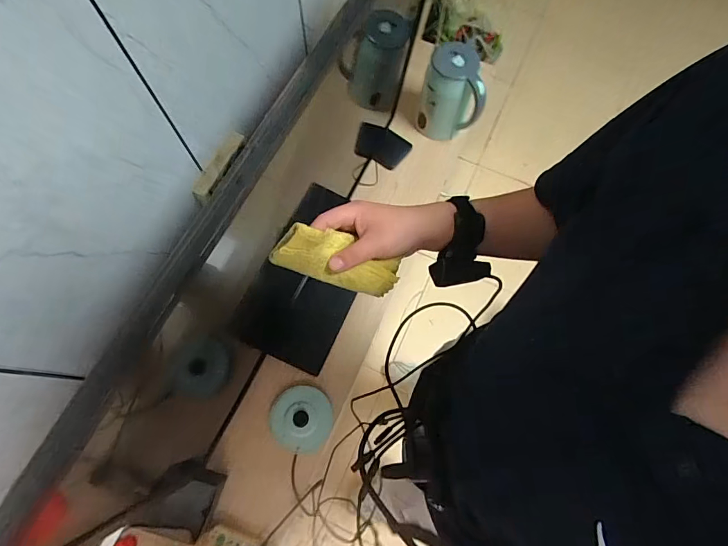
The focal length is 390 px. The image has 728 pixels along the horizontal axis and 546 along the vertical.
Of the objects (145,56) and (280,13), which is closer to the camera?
(145,56)

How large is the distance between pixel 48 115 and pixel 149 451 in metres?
0.800

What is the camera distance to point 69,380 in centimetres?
63.4

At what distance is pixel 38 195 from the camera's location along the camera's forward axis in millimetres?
464

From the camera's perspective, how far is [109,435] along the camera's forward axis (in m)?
0.904

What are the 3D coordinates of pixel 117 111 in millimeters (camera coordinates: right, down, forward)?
(-323, -212, 516)

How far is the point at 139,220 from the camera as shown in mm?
638

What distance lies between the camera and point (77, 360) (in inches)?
25.34

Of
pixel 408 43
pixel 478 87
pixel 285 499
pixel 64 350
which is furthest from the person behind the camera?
pixel 408 43

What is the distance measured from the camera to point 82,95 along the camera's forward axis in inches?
18.30

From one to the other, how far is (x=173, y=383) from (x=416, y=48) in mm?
1281

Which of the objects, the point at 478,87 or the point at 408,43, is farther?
the point at 408,43

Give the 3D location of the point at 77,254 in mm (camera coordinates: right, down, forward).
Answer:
(-402, -26, 553)

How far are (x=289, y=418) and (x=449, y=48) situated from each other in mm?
1048

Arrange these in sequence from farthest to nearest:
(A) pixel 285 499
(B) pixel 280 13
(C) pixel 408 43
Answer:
(C) pixel 408 43 → (A) pixel 285 499 → (B) pixel 280 13

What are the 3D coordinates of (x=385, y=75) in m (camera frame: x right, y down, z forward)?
(0.067, -0.615, 1.229)

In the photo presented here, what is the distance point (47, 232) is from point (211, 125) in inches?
13.06

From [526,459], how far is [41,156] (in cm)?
67.6

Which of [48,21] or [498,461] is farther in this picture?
[498,461]

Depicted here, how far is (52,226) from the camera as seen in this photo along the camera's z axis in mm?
499

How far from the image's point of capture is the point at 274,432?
95.4cm

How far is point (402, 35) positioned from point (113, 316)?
104.7 centimetres

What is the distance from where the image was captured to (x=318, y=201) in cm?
118.0
